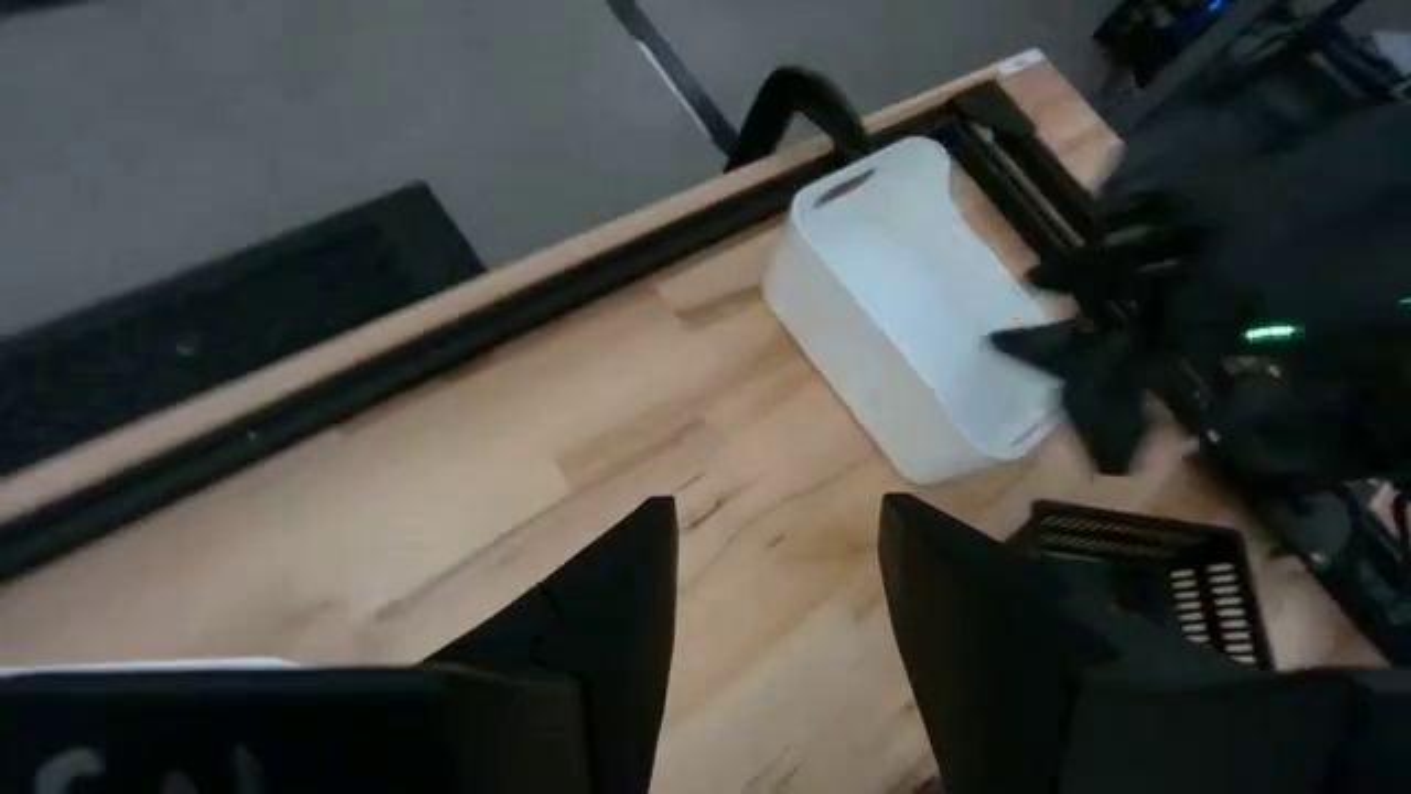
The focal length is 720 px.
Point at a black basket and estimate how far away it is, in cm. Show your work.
Position in the image: (1162, 565)
Edge pixels: (1041, 503), (1258, 607)
Apparent size = sqrt((1258 - 1041)^2 + (607 - 503)^2) = 241 px
Physical size: about 16.0 cm
Distance = focal length * physical size / apparent size = 720 * 16.0 / 241 = 47.8 cm
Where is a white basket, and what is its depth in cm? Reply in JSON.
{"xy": [894, 290], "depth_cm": 51.2}
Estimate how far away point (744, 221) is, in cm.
49.3
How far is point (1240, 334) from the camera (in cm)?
29.0
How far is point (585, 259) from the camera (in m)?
0.433
